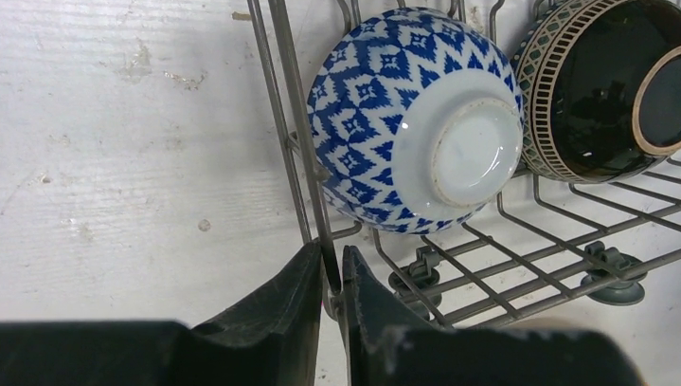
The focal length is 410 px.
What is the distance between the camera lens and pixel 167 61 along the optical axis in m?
0.196

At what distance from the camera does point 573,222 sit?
300 mm

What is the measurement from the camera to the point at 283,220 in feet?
0.778

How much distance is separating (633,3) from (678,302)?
12.17 inches

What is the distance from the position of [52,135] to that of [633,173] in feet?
0.969

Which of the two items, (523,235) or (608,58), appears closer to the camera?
(608,58)

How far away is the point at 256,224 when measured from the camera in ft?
0.765

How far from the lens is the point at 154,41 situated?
0.192 meters

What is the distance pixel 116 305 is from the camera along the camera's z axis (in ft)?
0.741

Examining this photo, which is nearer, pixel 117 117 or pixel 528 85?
pixel 117 117

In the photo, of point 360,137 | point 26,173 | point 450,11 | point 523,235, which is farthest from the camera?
point 523,235

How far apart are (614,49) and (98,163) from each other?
256mm

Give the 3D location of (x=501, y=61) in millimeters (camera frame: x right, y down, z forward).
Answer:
(72, -58, 182)

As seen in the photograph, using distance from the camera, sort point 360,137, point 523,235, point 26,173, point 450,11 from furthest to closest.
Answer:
point 523,235 > point 450,11 > point 26,173 > point 360,137

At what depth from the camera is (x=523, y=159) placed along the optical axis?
24.8cm

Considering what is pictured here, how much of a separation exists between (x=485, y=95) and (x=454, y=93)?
15mm

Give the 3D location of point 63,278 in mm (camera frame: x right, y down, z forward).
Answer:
(-145, 45, 214)

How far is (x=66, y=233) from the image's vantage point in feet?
0.680

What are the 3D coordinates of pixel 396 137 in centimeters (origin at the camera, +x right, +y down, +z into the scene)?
(2.3, -2.2, 16.6)

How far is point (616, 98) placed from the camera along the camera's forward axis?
19.3cm

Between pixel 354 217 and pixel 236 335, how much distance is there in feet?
0.439

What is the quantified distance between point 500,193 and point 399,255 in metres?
0.079
